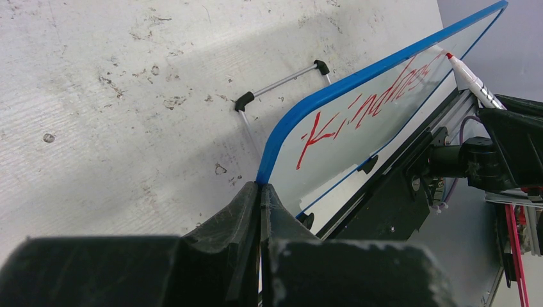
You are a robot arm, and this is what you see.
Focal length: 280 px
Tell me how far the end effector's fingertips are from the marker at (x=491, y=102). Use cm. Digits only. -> 22.7
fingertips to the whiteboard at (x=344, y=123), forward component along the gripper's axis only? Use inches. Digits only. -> 1.6
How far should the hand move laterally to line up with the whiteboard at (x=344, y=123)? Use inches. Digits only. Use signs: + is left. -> -1.9
